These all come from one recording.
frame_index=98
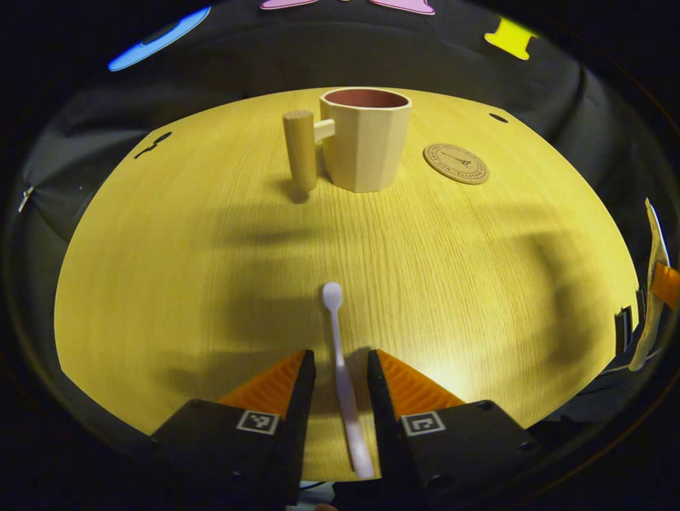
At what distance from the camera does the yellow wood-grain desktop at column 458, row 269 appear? 16.7 centimetres or so.
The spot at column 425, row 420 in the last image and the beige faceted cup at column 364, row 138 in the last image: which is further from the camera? The beige faceted cup at column 364, row 138 in the last image.
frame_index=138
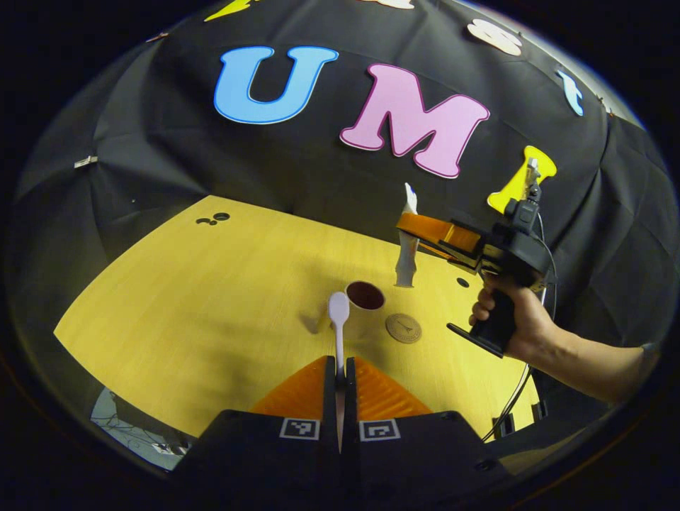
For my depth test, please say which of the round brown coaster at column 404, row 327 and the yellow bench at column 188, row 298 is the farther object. The round brown coaster, by depth.
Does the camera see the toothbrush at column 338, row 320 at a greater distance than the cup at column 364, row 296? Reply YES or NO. NO
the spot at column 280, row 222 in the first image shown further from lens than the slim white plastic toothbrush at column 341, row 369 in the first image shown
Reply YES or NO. YES
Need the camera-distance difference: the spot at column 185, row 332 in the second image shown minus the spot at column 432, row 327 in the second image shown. Something like -18.0 centimetres.
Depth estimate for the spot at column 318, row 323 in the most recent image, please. About 40.5 centimetres from the camera.
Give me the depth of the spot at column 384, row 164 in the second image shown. Close to 57.8 centimetres.
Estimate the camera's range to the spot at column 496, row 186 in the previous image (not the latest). Roughly 22.4 centimetres from the viewpoint.
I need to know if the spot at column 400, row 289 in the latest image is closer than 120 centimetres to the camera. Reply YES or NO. YES
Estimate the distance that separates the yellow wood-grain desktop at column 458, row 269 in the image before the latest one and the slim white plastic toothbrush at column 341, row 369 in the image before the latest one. I'd say 12.5 centimetres.
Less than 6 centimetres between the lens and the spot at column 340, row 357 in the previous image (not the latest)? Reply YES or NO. NO
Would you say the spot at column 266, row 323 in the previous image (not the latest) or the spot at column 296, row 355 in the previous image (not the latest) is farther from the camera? the spot at column 266, row 323 in the previous image (not the latest)
